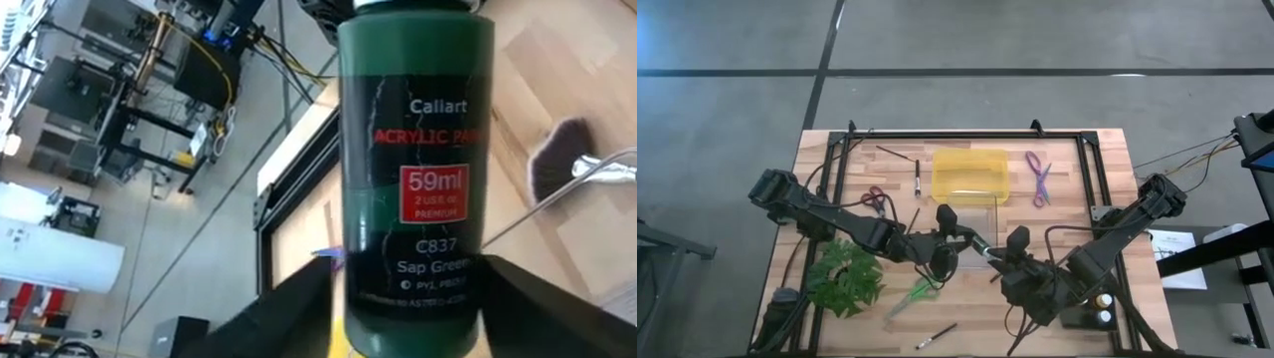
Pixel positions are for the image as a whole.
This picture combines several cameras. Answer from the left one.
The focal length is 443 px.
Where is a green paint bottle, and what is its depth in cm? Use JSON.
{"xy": [414, 150], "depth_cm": 8.5}
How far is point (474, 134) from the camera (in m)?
0.09
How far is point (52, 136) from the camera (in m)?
5.31
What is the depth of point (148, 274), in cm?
482.7
